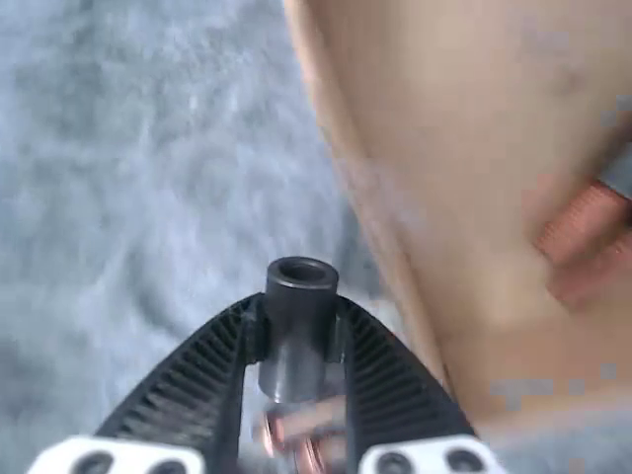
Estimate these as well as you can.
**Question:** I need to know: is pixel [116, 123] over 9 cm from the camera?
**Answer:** yep

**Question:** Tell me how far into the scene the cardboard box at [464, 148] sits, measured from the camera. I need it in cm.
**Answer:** 13.7

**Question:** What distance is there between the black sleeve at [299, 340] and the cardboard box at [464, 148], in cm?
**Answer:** 7.8

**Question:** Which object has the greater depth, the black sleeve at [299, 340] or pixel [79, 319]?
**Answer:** pixel [79, 319]

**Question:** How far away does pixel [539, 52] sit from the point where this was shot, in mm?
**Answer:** 126

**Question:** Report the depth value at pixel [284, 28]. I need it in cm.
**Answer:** 12.7

